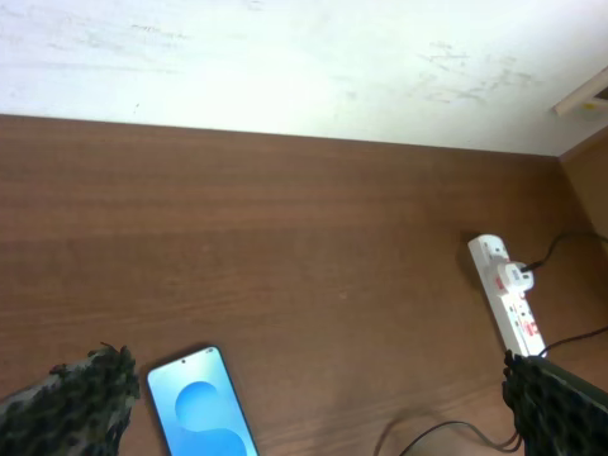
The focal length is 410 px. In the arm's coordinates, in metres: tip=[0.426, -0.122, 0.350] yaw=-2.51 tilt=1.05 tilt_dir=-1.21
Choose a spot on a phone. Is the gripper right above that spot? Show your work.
Phone: at (203, 419)
Where the gripper would land: (159, 442)
Offset right in the image: about 0.035 m
Offset up in the image: about 0.020 m
Image right, in the arm's axes = (cos(yaw), sin(yaw)) = (cos(-2.51), sin(-2.51)) = (-0.807, -0.590)
Image up, in the arm's axes = (-sin(yaw), cos(yaw)) = (0.590, -0.807)
Move = offset right * image right + offset up * image up = 0.035 * (-0.807, -0.590) + 0.020 * (0.590, -0.807) = (-0.016, -0.037) m
New position = tip + move = (0.426, -0.122) + (-0.016, -0.037) = (0.410, -0.159) m
Length of the move = sqrt((-0.016)^2 + (-0.037)^2) = 0.040 m
Lined up (within 0.02 m)? 0.040 >= 0.02, so no
